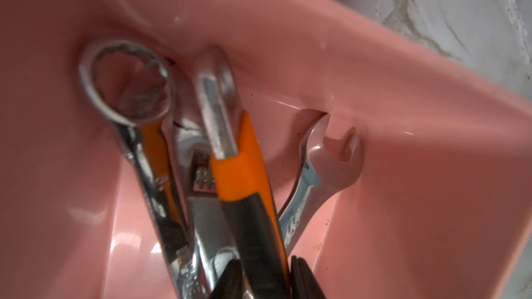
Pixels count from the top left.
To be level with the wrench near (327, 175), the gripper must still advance 4.1 centimeters.
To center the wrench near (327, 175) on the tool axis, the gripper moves 3.5 centimeters right and 2.2 centimeters up.
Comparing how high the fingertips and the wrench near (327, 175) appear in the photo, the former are lower.
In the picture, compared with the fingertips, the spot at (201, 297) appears lower.
